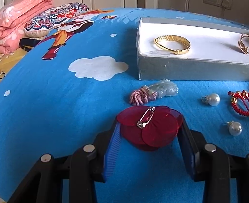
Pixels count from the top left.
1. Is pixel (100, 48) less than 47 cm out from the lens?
Yes
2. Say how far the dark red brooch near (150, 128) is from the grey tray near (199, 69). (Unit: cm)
10.4
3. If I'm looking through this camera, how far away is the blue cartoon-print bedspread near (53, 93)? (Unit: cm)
17.4
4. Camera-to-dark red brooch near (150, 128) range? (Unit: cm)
10.5
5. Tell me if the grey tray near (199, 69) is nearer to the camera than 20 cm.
Yes
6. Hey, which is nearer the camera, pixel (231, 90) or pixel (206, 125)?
pixel (206, 125)
